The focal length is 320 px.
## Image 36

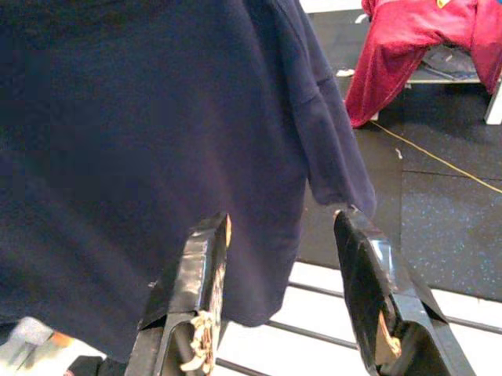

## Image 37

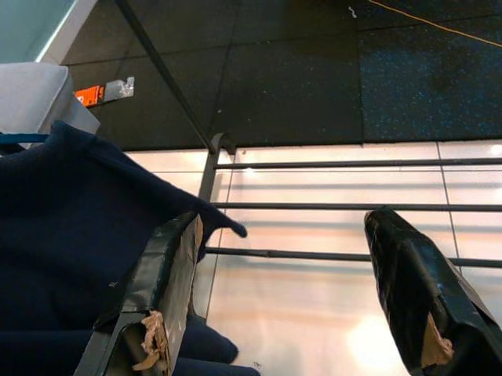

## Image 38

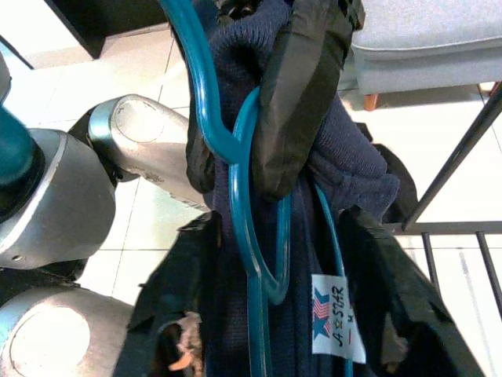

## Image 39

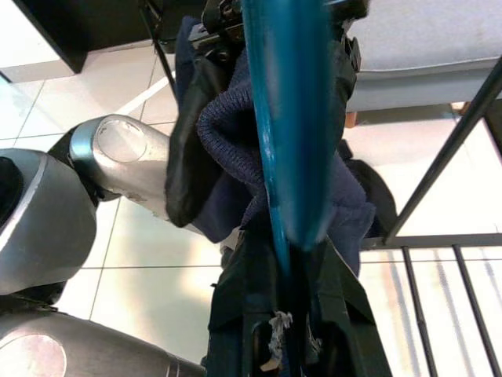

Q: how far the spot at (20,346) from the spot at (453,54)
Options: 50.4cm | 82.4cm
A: 82.4cm
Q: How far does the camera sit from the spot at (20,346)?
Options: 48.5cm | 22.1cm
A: 22.1cm
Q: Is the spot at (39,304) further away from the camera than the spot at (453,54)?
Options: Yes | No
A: No
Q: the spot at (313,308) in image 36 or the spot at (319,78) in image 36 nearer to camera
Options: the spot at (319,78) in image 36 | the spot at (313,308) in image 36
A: the spot at (319,78) in image 36
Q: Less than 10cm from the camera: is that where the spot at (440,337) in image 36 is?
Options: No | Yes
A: Yes
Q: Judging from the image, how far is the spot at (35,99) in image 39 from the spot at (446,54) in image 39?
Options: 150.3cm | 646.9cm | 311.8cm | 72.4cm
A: 150.3cm
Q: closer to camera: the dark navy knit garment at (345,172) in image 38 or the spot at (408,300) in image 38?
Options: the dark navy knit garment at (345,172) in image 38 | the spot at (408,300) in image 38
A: the spot at (408,300) in image 38
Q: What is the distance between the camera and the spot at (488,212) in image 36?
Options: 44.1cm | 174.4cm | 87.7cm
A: 87.7cm
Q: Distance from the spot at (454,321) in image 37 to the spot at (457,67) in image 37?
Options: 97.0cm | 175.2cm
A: 97.0cm
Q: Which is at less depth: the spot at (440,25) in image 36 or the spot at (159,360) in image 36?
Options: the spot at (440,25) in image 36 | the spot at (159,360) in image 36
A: the spot at (159,360) in image 36
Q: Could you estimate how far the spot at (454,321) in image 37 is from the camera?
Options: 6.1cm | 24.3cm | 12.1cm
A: 6.1cm
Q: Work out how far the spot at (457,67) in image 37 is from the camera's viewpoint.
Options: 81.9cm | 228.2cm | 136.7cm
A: 81.9cm
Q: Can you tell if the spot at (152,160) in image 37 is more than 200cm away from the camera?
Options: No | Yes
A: No
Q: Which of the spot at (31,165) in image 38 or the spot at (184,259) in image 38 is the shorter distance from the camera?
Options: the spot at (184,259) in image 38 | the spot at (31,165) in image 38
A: the spot at (184,259) in image 38
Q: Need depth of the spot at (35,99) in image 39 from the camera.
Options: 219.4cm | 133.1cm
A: 133.1cm
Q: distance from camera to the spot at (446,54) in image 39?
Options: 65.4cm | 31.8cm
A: 65.4cm
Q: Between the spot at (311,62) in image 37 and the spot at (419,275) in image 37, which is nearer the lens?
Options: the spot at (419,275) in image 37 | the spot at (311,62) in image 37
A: the spot at (419,275) in image 37
